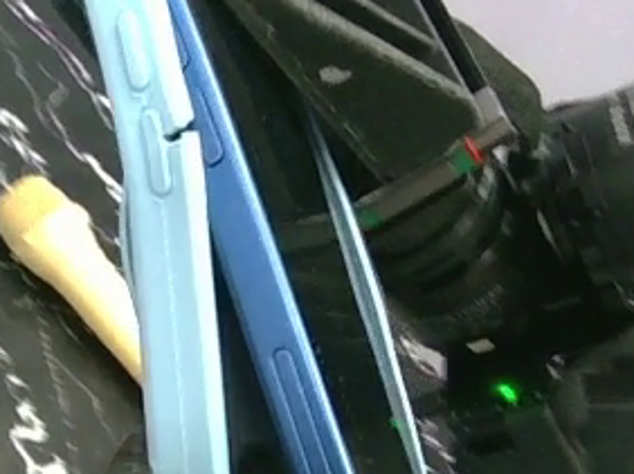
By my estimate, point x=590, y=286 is 283 millimeters from the camera.
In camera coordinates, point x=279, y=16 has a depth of 154 millimeters.
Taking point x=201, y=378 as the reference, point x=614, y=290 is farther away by 163 millimeters.
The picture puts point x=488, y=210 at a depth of 257 millimeters.
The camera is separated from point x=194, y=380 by 112 millimeters.
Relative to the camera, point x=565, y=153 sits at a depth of 263 millimeters.
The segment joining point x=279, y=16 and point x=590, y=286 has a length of 166 millimeters.
